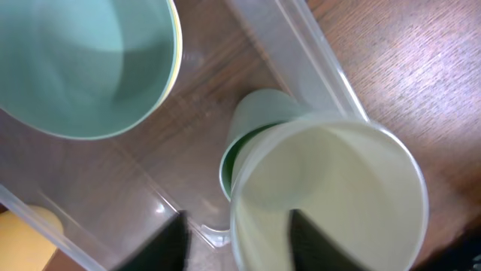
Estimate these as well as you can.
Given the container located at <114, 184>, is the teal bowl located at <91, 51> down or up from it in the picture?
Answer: Up.
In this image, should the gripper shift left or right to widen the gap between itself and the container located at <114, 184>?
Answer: Right.
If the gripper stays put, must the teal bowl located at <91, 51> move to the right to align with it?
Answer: Yes.
